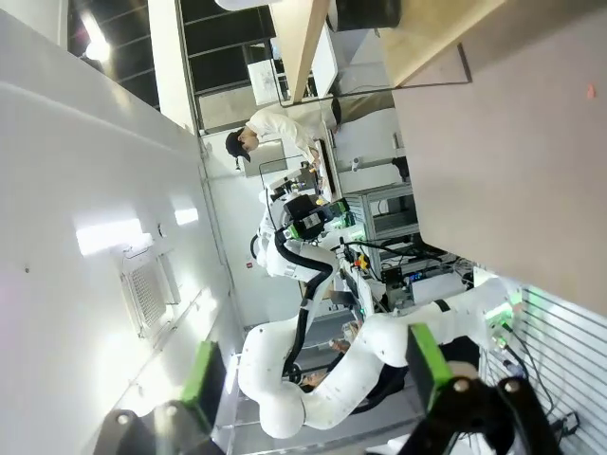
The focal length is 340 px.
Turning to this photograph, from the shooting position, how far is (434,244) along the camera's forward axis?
911mm

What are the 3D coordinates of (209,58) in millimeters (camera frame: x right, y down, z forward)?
(-1639, -3044, 5173)

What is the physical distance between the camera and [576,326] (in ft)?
1.752

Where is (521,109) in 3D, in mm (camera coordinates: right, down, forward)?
(339, -196, 430)

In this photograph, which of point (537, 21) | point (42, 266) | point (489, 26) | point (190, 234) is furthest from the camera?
point (190, 234)

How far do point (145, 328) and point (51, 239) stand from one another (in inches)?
47.74

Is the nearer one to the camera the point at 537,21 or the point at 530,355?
the point at 537,21

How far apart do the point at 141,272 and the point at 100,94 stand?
5.389ft

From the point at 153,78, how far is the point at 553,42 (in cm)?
591.8

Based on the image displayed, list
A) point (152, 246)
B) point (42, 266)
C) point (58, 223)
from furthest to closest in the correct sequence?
point (152, 246) > point (58, 223) > point (42, 266)

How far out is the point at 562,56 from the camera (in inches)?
11.95

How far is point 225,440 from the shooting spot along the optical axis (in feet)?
11.003

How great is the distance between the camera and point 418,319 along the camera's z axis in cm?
79.3

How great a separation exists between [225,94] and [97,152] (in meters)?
3.474

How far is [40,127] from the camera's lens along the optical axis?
1.625 metres

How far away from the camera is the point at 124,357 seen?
6.983ft

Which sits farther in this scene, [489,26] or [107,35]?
[107,35]

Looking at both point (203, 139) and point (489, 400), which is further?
point (203, 139)

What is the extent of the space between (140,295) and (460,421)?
9.796 ft

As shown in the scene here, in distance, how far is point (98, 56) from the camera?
3.874m

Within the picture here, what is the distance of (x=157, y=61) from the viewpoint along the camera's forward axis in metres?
4.849

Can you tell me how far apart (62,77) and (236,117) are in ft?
12.280

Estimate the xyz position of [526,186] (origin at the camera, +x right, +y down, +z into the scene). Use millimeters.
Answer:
(365, -79, 471)
